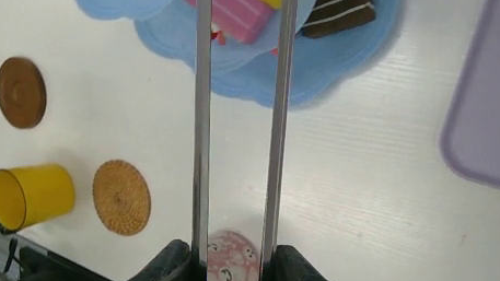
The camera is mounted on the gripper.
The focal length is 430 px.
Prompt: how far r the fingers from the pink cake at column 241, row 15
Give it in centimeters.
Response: Approximately 22.2 centimeters.

